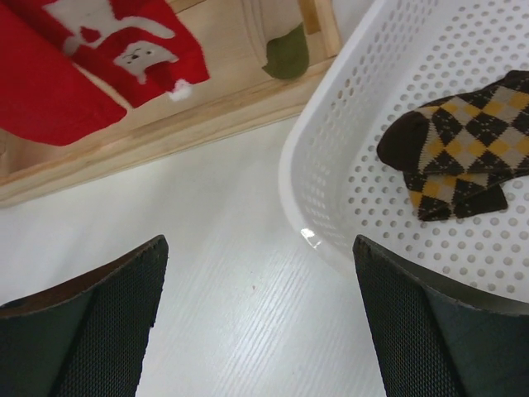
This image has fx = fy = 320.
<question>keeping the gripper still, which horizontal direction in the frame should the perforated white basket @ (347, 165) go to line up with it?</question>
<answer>Left</answer>
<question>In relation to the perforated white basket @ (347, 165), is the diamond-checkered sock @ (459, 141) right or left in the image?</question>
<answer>Right</answer>
